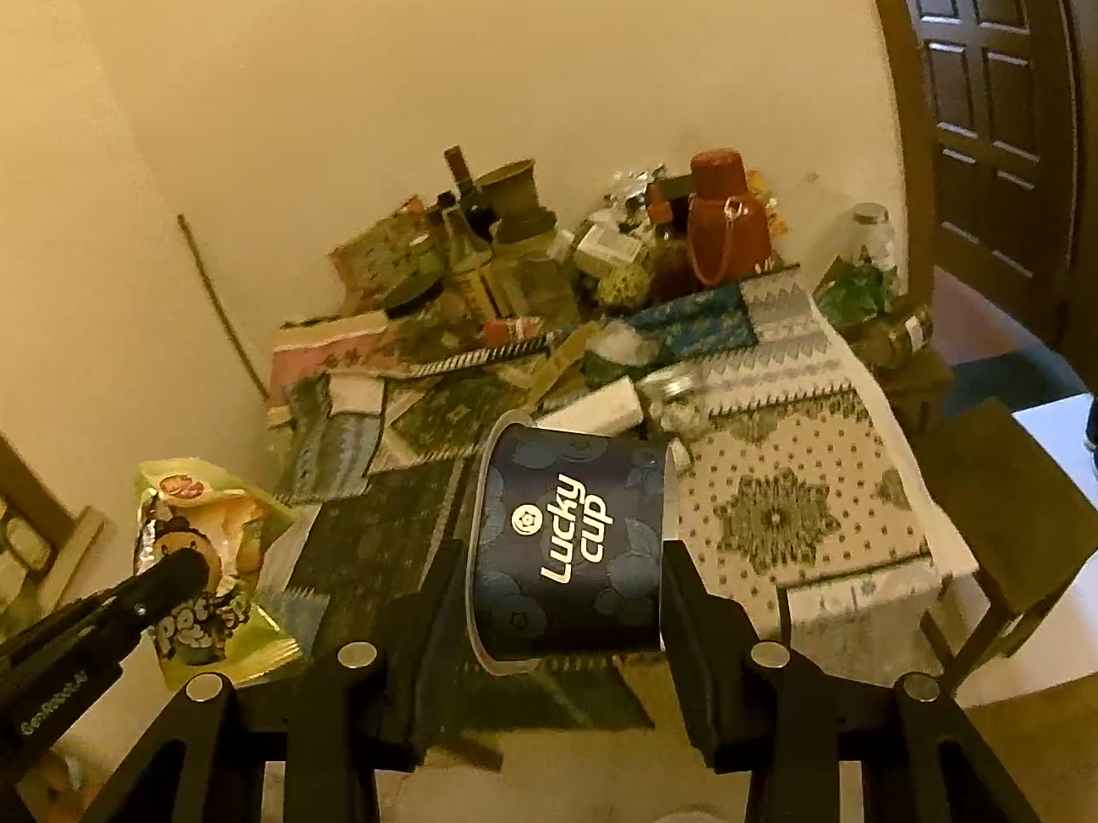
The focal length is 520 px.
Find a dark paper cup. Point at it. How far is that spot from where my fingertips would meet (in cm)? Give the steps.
Where the fingertips would meet: at (561, 570), depth ≈ 12.9 cm
Dark paper cup: at (573, 515), depth ≈ 12.0 cm
Forward = object depth - fingertip depth = 12.0 - 12.9 = -0.9 cm
Right of the fingertips ≈ 0.3 cm
Down from the fingertips ≈ -1.6 cm
Distance = sqrt(forward^2 + right^2 + down^2) = sqrt((-0.9)^2 + 0.3^2 + (-1.6)^2) = 1.9 cm
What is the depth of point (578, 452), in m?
0.130
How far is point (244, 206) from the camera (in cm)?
87.4
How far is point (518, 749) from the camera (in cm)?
93.0
